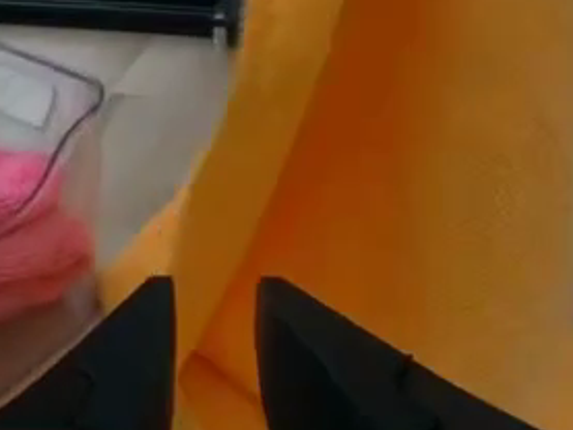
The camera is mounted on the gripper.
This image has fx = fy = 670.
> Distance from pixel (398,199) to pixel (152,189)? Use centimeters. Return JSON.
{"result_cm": 21}
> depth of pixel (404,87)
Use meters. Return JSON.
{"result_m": 0.19}
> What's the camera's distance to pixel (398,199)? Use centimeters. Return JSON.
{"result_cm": 20}
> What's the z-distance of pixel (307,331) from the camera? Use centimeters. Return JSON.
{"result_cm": 9}
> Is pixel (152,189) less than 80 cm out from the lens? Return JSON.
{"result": true}
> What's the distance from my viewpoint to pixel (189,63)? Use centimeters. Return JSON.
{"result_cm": 53}
